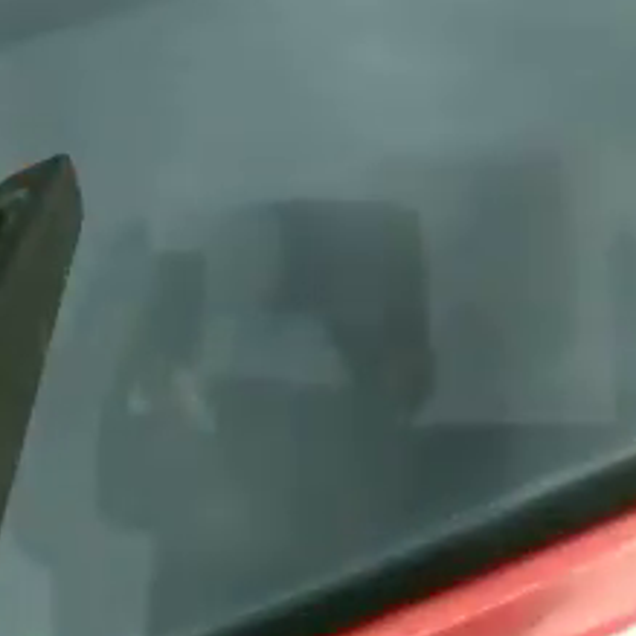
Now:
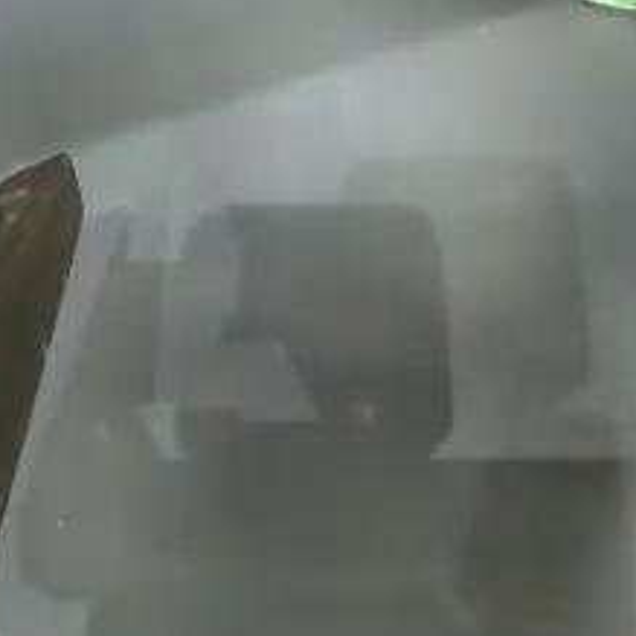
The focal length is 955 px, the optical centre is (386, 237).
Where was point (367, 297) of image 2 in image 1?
[561, 71]
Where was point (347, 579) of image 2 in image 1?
[556, 253]
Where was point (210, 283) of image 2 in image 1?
[443, 57]
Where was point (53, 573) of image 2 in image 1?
[347, 240]
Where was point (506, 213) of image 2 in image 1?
out of view
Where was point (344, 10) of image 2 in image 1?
out of view
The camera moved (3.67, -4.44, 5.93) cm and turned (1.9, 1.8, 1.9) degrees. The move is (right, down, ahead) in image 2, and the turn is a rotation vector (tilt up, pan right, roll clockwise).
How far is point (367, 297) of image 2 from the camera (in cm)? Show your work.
Same point in image 1: (561, 71)
Lens distortion: small
With the camera's turn undone = (561, 71) rotated by (-1.9, -1.8, -1.9) degrees = (524, 99)
Disparity in y = 99 - 297 = -198 px
Pixels from centre = 99 - 237 = -138 px
Depth = (focal length * move down - pixels from centre * move ahead) / disparity = (955 * (-4.44) - (-138) * 5.93) / (-198) = (-4240.2 - (-818.34)) / (-198) = -3421.86 / (-198) = 17.3 cm
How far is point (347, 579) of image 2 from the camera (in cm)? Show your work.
Same point in image 1: (556, 253)
Lens distortion: small
With the camera's turn undone = (556, 253) rotated by (-1.9, -1.8, -1.9) degrees = (526, 279)
Disparity in y = 279 - 579 = -300 px
Pixels from centre = 279 - 237 = 42 px
Depth = (focal length * move down - pixels from centre * move ahead) / disparity = (955 * (-4.44) - 42 * 5.93) / (-300) = (-4240.2 - 249.06) / (-300) = -4489.26 / (-300) = 15.0 cm
